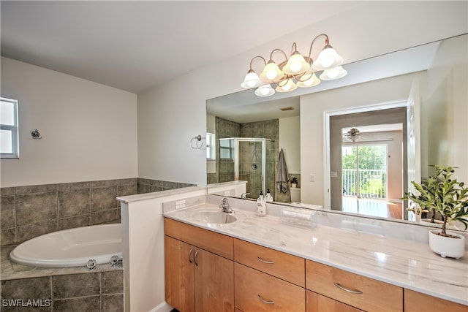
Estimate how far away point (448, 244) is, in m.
0.94
